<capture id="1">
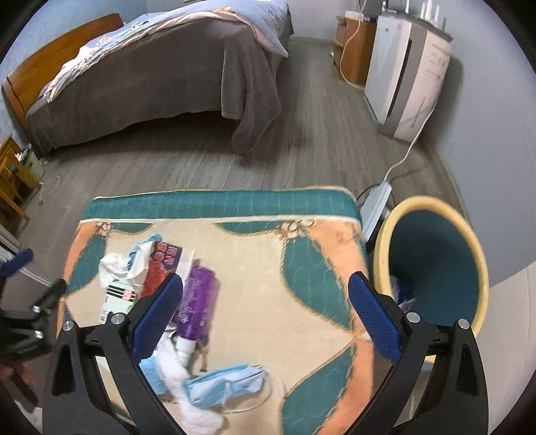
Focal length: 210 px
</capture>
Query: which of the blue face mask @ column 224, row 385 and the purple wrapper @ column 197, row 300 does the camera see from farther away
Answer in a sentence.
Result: Between the blue face mask @ column 224, row 385 and the purple wrapper @ column 197, row 300, the greater distance from the camera belongs to the purple wrapper.
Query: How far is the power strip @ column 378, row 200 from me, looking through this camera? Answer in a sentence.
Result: The power strip @ column 378, row 200 sits 50.3 cm from the camera.
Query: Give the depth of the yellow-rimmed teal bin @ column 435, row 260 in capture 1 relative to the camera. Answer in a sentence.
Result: The yellow-rimmed teal bin @ column 435, row 260 in capture 1 is at a depth of 31.2 cm.
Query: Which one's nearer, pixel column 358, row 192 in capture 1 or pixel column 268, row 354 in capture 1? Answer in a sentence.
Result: Of pixel column 358, row 192 in capture 1 and pixel column 268, row 354 in capture 1, the one in front from the camera's view is pixel column 268, row 354 in capture 1.
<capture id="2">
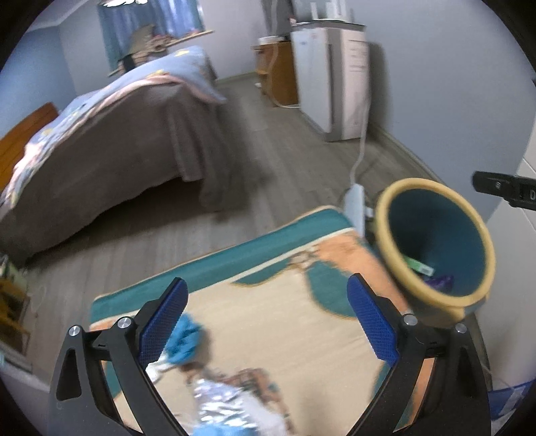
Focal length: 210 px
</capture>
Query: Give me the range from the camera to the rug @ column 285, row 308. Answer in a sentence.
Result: From the lens, the rug @ column 285, row 308 is about 24.9 cm away.
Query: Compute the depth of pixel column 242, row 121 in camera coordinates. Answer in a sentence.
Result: In this image, the depth of pixel column 242, row 121 is roughly 123.9 cm.
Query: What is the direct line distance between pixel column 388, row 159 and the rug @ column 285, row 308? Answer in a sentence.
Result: Measured point to point, pixel column 388, row 159 and the rug @ column 285, row 308 are 83.3 cm apart.
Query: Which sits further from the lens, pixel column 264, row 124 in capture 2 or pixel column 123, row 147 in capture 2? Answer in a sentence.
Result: Between pixel column 123, row 147 in capture 2 and pixel column 264, row 124 in capture 2, the more distant from the lens is pixel column 264, row 124 in capture 2.
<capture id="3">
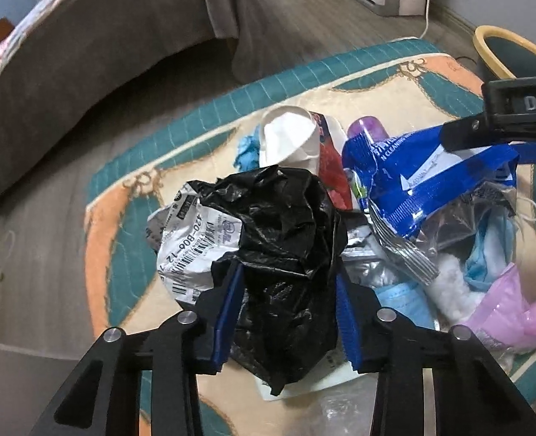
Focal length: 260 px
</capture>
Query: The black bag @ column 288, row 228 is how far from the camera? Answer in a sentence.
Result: Looking through the camera, the black bag @ column 288, row 228 is about 12.1 cm away.
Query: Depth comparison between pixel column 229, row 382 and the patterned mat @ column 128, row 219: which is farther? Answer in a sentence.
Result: Comparing pixel column 229, row 382 with the patterned mat @ column 128, row 219, the object at greater depth is the patterned mat @ column 128, row 219.
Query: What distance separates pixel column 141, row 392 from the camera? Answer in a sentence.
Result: Looking through the camera, pixel column 141, row 392 is about 16.4 cm away.
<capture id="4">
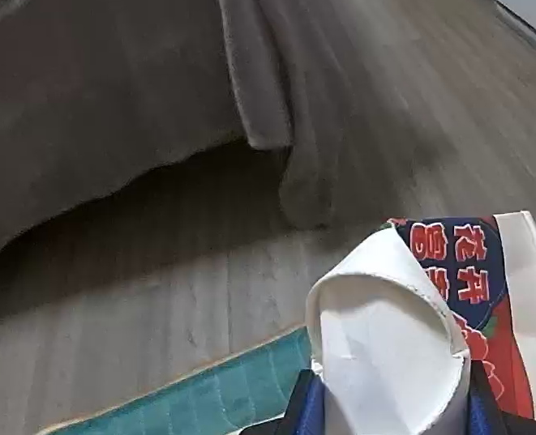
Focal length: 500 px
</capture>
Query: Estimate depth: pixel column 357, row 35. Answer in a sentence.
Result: The camera sees pixel column 357, row 35 at a depth of 123.0 cm.
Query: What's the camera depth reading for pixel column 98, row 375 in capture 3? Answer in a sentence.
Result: From the look of it, pixel column 98, row 375 in capture 3 is 5.3 cm from the camera.
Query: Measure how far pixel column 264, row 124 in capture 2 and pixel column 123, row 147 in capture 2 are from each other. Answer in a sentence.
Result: The 3D distance between pixel column 264, row 124 in capture 2 and pixel column 123, row 147 in capture 2 comes to 83.5 cm.
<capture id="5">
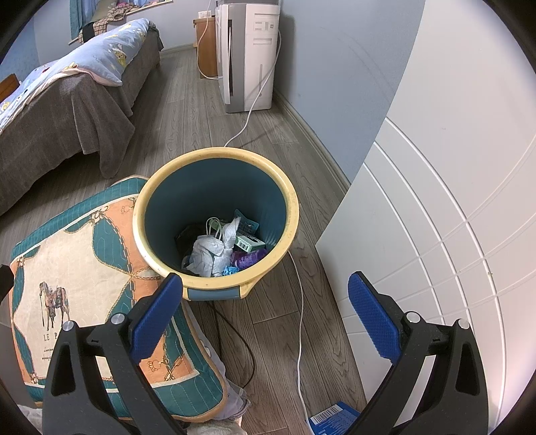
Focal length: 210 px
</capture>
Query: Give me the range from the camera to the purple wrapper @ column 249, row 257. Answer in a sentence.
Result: The purple wrapper @ column 249, row 257 has a depth from the camera of 42.4 cm.
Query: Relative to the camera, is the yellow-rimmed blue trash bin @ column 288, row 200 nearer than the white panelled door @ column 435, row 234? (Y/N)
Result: N
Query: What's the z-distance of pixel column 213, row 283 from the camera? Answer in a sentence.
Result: In this image, the depth of pixel column 213, row 283 is roughly 23.3 cm.
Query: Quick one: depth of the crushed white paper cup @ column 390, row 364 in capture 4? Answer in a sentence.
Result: The z-distance from the camera to the crushed white paper cup @ column 390, row 364 in capture 4 is 10.5 cm.
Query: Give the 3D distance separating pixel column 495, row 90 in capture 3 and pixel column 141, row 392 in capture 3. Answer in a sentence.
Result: The Euclidean distance from pixel column 495, row 90 in capture 3 to pixel column 141, row 392 in capture 3 measures 29.5 cm.
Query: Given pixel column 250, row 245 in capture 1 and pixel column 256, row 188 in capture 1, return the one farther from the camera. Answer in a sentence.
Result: From the camera's viewpoint, the farther of pixel column 250, row 245 in capture 1 and pixel column 256, row 188 in capture 1 is pixel column 256, row 188 in capture 1.
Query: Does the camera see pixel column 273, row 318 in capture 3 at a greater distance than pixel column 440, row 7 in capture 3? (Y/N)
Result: N
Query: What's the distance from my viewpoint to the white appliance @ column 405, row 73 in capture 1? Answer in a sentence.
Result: In camera coordinates, the white appliance @ column 405, row 73 in capture 1 has a depth of 50.3 cm.
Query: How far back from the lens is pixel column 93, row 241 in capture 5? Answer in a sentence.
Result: Measured from the camera, pixel column 93, row 241 in capture 5 is 27.4 cm away.
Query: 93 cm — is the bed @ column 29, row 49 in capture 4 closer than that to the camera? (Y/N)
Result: Y
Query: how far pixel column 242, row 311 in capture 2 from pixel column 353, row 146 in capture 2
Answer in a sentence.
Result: The real-world distance between pixel column 242, row 311 in capture 2 and pixel column 353, row 146 in capture 2 is approximately 89.6 cm.
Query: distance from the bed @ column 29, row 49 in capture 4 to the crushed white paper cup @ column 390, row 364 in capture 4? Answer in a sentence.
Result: In the real scene, the bed @ column 29, row 49 in capture 4 and the crushed white paper cup @ column 390, row 364 in capture 4 are separated by 69.7 cm, point to point.
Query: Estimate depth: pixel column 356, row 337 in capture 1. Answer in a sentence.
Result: Pixel column 356, row 337 in capture 1 appears at a camera distance of 19.3 cm.
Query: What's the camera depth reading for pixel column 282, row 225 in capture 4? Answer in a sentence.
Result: The depth of pixel column 282, row 225 in capture 4 is 76.6 cm.
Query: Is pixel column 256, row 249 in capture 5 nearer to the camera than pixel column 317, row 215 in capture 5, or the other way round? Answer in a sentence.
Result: Of pixel column 256, row 249 in capture 5 and pixel column 317, row 215 in capture 5, the one nearer the lens is pixel column 256, row 249 in capture 5.
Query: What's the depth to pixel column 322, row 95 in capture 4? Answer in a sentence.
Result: From where the picture was taken, pixel column 322, row 95 in capture 4 is about 76.1 cm away.
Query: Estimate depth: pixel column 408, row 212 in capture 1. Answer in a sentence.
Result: Pixel column 408, row 212 in capture 1 appears at a camera distance of 25.6 cm.
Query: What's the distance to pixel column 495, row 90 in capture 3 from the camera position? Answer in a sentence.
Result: The range from the camera to pixel column 495, row 90 in capture 3 is 6.1 cm.
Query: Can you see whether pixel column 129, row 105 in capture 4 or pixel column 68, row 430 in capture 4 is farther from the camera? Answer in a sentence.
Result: Measured from the camera, the farther of pixel column 129, row 105 in capture 4 and pixel column 68, row 430 in capture 4 is pixel column 129, row 105 in capture 4.
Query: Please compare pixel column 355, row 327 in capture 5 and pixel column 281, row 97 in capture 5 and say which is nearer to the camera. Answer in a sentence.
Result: Of pixel column 281, row 97 in capture 5 and pixel column 355, row 327 in capture 5, the one nearer the lens is pixel column 355, row 327 in capture 5.
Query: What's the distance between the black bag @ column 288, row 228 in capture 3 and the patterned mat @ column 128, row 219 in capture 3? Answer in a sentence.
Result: The patterned mat @ column 128, row 219 in capture 3 lies at a distance from the black bag @ column 288, row 228 in capture 3 of about 18.9 cm.
